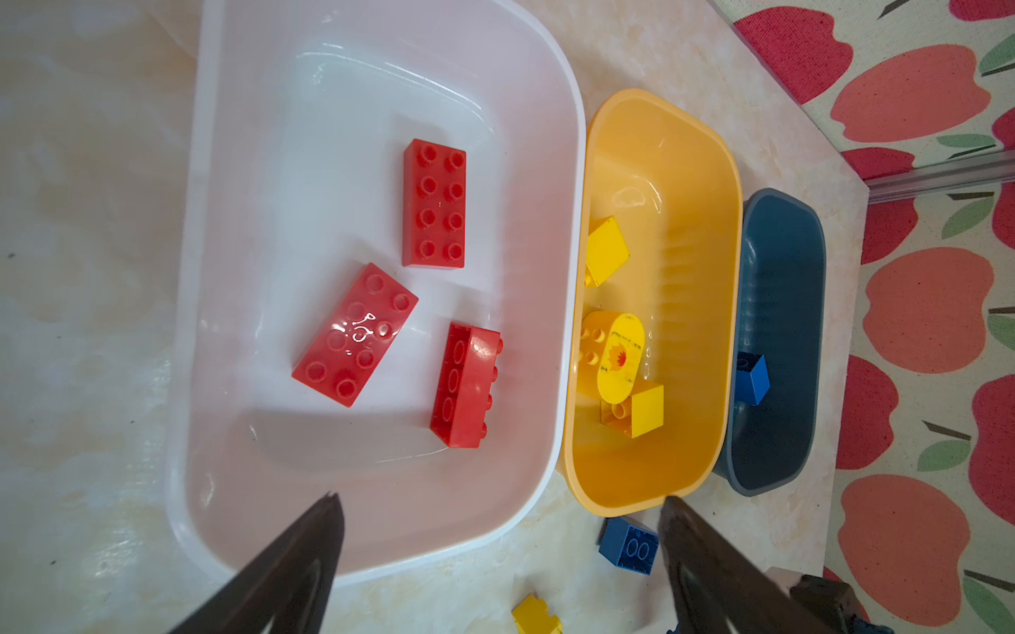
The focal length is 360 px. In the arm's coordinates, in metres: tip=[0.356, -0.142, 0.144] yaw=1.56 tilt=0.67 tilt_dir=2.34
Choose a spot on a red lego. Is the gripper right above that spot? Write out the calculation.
Red lego: pixel (354, 339)
Where the gripper would land: (385, 401)
Error right in the image ~ -0.019 m
Error up in the image ~ 0.036 m
Image right, in the arm's axes = (cos(yaw), sin(yaw)) = (cos(1.56), sin(1.56)) = (0.011, 1.000)
Image up, in the arm's axes = (-sin(yaw), cos(yaw)) = (-1.000, 0.011)
Move = error right * image right + error up * image up = -0.019 * (0.011, 1.000) + 0.036 * (-1.000, 0.011) = (-0.036, -0.019) m
Goal = tip + move = (0.356, -0.142) + (-0.036, -0.019) = (0.320, -0.161) m
Length of the move = sqrt((-0.036)**2 + (-0.019)**2) = 0.041 m
Lined up (within 0.02 m)? 0.041 >= 0.02, so no
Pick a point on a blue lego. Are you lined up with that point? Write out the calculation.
Blue lego: pixel (629, 544)
Where the gripper would land: (385, 401)
Error right in the image ~ 0.196 m
Error up in the image ~ -0.136 m
Image right, in the arm's axes = (cos(yaw), sin(yaw)) = (cos(1.56), sin(1.56)) = (0.011, 1.000)
Image up, in the arm's axes = (-sin(yaw), cos(yaw)) = (-1.000, 0.011)
Move = error right * image right + error up * image up = 0.196 * (0.011, 1.000) + (-0.136) * (-1.000, 0.011) = (0.138, 0.195) m
Goal = tip + move = (0.356, -0.142) + (0.138, 0.195) = (0.494, 0.053) m
Length of the move = sqrt(0.138**2 + 0.195**2) = 0.239 m
Lined up (within 0.02 m)? 0.239 >= 0.02, so no
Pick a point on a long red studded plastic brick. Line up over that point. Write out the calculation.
Long red studded plastic brick: pixel (463, 401)
Where the gripper would land: (385, 401)
Error right in the image ~ 0.036 m
Error up in the image ~ 0.002 m
Image right, in the arm's axes = (cos(yaw), sin(yaw)) = (cos(1.56), sin(1.56)) = (0.011, 1.000)
Image up, in the arm's axes = (-sin(yaw), cos(yaw)) = (-1.000, 0.011)
Move = error right * image right + error up * image up = 0.036 * (0.011, 1.000) + 0.002 * (-1.000, 0.011) = (-0.002, 0.036) m
Goal = tip + move = (0.356, -0.142) + (-0.002, 0.036) = (0.354, -0.106) m
Length of the move = sqrt((-0.002)**2 + 0.036**2) = 0.036 m
Lined up before moving (within 0.02 m)? 0.036 >= 0.02, so no
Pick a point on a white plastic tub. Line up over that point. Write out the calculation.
White plastic tub: pixel (325, 80)
Where the gripper would land: (385, 401)
Error right in the image ~ -0.031 m
Error up in the image ~ 0.164 m
Image right, in the arm's axes = (cos(yaw), sin(yaw)) = (cos(1.56), sin(1.56)) = (0.011, 1.000)
Image up, in the arm's axes = (-sin(yaw), cos(yaw)) = (-1.000, 0.011)
Move = error right * image right + error up * image up = -0.031 * (0.011, 1.000) + 0.164 * (-1.000, 0.011) = (-0.164, -0.029) m
Goal = tip + move = (0.356, -0.142) + (-0.164, -0.029) = (0.192, -0.171) m
Length of the move = sqrt((-0.164)**2 + (-0.029)**2) = 0.167 m
Lined up before moving (within 0.02 m)? 0.167 >= 0.02, so no
